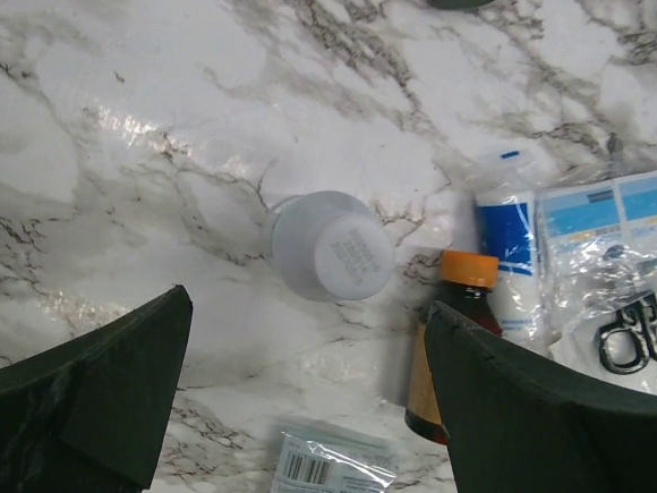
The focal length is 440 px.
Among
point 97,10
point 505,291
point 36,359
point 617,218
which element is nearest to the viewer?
point 36,359

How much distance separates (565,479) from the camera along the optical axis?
6.6cm

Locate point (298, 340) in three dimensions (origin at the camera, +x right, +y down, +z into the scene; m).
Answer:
(-0.017, 0.052, 0.246)

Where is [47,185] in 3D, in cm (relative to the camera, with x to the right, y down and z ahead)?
(-13.6, -3.0, 21.0)

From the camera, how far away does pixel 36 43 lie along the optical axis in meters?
0.204

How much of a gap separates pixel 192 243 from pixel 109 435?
0.137m

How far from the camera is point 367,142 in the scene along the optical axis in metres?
0.245

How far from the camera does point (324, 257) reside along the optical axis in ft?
0.480

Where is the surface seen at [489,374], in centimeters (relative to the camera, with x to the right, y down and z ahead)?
(3.4, 2.7, 9.3)

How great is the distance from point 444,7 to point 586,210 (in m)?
0.144

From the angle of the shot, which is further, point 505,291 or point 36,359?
point 505,291

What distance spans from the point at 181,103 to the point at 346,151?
8.8cm

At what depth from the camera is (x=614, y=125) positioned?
0.282 m

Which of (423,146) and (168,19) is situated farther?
(423,146)

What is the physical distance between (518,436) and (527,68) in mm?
246

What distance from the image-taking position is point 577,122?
0.276m

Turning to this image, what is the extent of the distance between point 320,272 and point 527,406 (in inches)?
3.19

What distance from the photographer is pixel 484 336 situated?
0.110 m

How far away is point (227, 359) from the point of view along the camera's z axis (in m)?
0.237

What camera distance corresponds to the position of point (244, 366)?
240 mm

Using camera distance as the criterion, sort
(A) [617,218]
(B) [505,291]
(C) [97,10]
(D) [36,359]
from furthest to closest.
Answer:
(A) [617,218] > (B) [505,291] > (C) [97,10] > (D) [36,359]

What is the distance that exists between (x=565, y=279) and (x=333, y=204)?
18.0 cm
